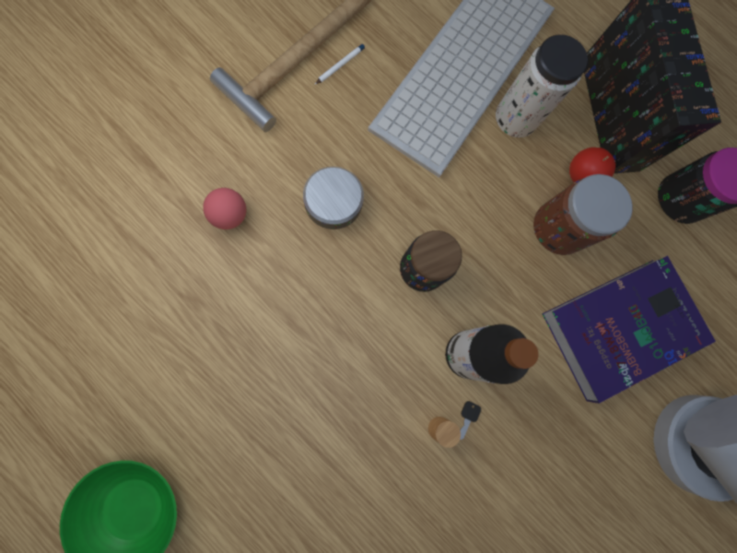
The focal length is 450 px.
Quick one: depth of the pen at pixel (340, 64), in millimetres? about 686mm
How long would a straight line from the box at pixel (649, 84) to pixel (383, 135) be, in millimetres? about 361mm
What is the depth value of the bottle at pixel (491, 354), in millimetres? about 481mm
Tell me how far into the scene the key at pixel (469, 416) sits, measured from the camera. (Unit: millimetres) about 612mm
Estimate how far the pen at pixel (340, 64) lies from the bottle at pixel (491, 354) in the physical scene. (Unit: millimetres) about 492mm
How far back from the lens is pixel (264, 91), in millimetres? about 661mm
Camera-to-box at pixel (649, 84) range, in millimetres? about 592mm
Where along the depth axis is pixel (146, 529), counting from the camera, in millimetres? about 554mm
